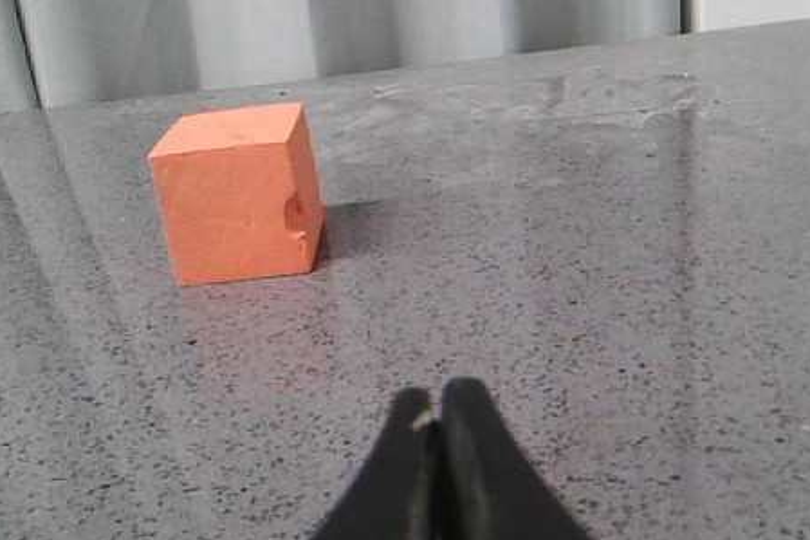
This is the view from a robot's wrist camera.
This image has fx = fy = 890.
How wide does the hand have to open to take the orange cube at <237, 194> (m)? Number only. 0.072
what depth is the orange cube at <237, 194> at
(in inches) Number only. 14.9
